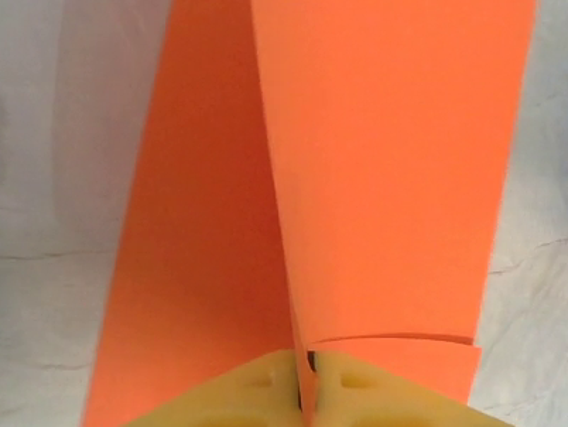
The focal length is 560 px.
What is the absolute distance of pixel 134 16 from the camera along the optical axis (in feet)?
0.381

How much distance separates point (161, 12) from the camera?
0.119m

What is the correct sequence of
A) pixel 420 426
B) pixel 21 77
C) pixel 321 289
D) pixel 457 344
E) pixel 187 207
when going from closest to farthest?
pixel 420 426
pixel 21 77
pixel 187 207
pixel 321 289
pixel 457 344

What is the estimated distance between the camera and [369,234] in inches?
6.33

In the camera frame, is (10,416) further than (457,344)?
No

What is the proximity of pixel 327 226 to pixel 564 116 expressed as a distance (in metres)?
0.116

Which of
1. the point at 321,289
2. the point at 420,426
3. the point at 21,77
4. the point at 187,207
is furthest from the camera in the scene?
the point at 321,289

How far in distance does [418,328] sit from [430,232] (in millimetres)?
30

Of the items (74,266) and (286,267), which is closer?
(74,266)

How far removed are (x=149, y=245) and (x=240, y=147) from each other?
31 mm

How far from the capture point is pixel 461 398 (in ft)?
0.620

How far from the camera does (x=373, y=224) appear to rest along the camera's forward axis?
0.161 m

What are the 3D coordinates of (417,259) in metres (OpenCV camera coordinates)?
(0.041, 0.014, 0.172)

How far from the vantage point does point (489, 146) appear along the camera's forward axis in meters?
0.184

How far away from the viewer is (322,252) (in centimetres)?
15.2

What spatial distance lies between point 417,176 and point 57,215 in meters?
0.103

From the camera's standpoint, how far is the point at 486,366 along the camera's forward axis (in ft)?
0.636

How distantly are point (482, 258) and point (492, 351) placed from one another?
1.35 inches

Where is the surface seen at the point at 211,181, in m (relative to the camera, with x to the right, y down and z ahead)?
(-0.017, -0.008, 0.130)

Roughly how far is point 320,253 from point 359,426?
0.084m

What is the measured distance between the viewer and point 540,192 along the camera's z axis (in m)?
0.201

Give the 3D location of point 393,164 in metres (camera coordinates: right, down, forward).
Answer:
(0.032, -0.015, 0.163)

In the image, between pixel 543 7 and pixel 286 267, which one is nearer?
pixel 286 267
